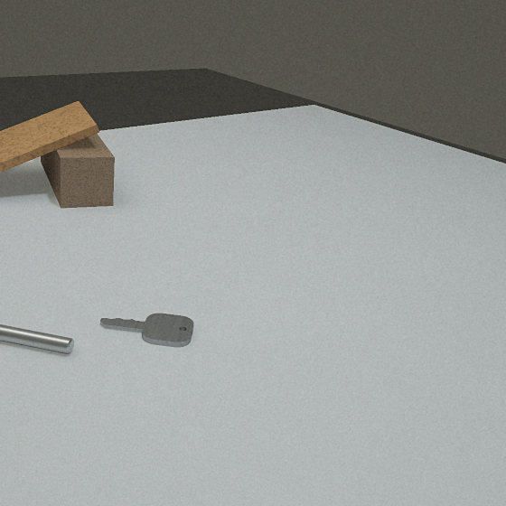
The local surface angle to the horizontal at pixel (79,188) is 90°.
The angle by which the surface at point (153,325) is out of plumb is 90°.
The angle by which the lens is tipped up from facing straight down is 65°.
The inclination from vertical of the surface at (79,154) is 88°.
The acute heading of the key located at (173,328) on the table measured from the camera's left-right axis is 2°.
